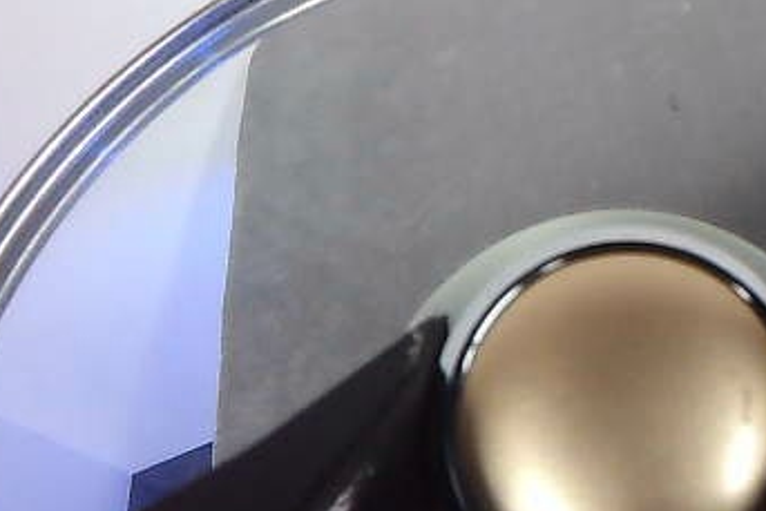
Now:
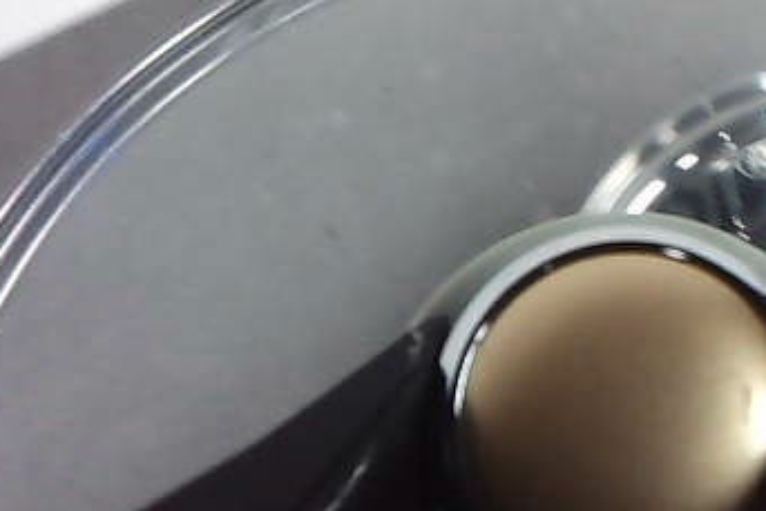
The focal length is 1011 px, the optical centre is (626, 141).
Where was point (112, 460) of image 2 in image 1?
hidden
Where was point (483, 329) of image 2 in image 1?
moved
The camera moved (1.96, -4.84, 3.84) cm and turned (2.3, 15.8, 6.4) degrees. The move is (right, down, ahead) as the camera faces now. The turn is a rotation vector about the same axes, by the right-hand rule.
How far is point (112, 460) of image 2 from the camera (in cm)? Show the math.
Match in image 1: hidden, so can't triangulate
Depth ≈ 54.1 cm
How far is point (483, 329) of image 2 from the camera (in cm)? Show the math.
Match in image 1: it moved, so can't triangulate
Depth ≈ 10.9 cm
